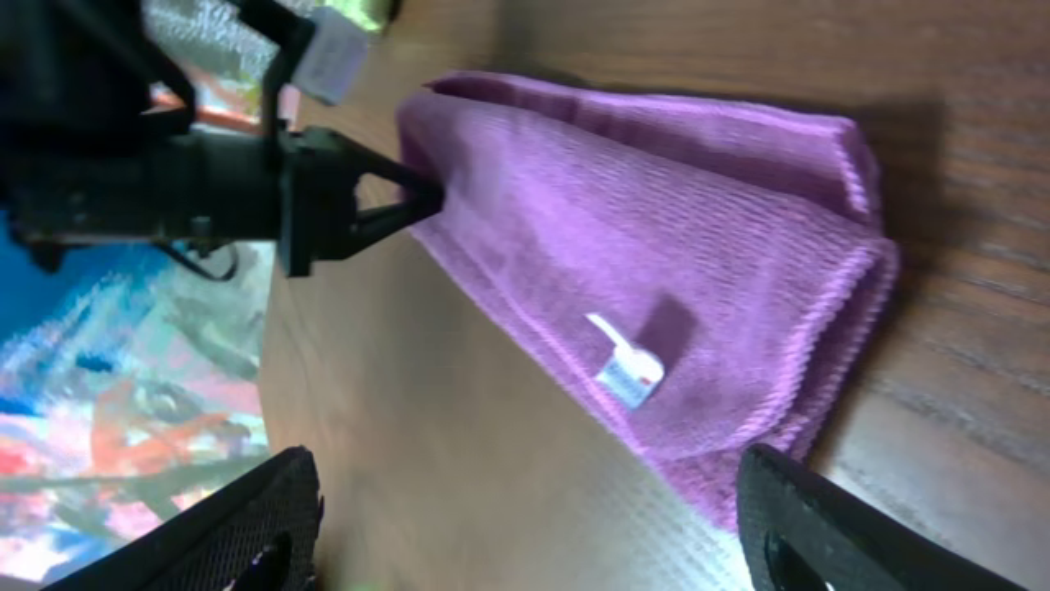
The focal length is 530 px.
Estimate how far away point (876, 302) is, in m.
0.123
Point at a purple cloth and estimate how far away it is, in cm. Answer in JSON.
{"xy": [665, 212], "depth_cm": 16.4}
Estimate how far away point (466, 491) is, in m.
0.299
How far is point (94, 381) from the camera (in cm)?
111.6
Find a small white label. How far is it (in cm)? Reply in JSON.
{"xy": [629, 376], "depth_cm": 17.5}
